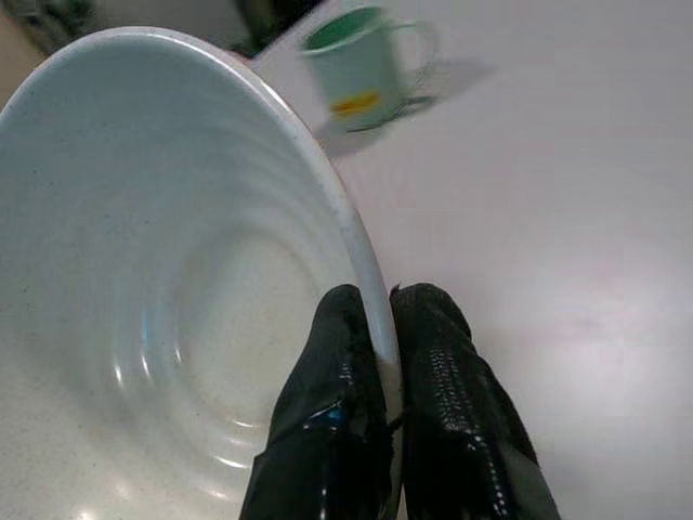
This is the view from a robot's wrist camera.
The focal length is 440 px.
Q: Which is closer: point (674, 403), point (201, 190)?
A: Between point (674, 403) and point (201, 190), the one that comes first in depth is point (201, 190).
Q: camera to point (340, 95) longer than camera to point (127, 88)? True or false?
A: true
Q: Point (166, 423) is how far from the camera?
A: Looking through the camera, point (166, 423) is about 151 mm away.
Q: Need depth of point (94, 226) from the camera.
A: The estimated depth of point (94, 226) from the camera is 143 mm.
